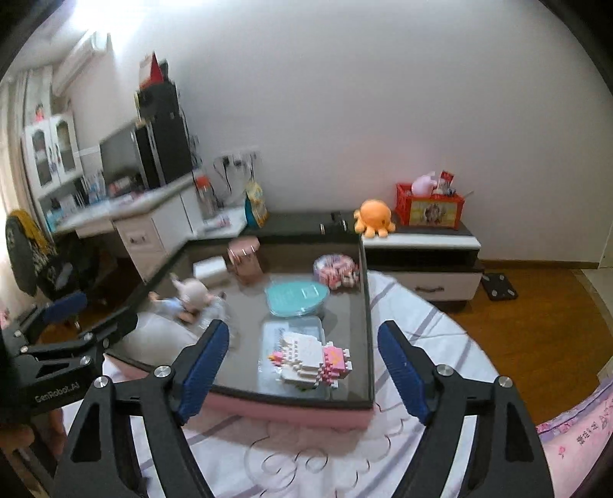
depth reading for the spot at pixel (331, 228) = 1055 millimetres.
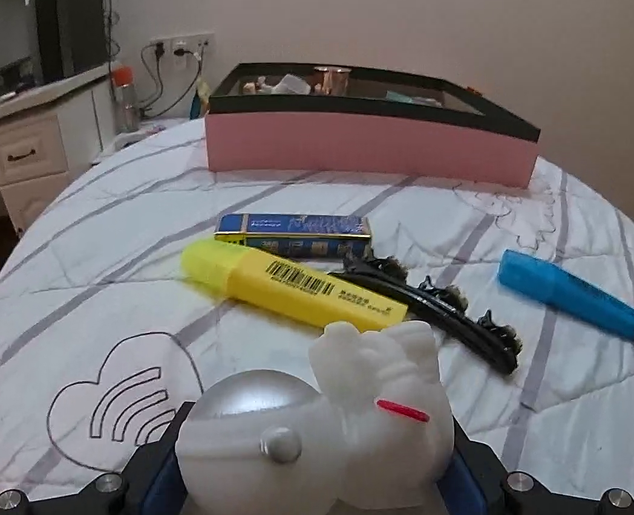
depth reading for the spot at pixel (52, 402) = 105 millimetres.
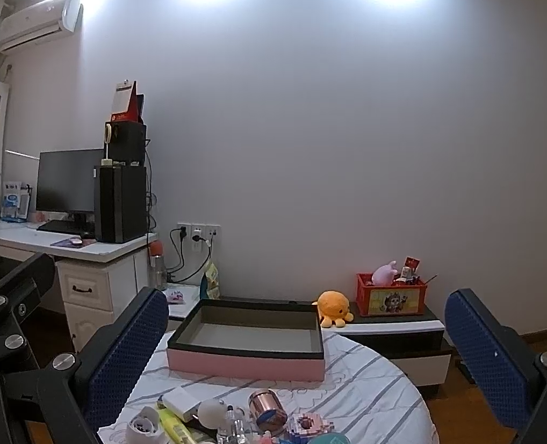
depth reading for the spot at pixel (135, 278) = 1504 millimetres.
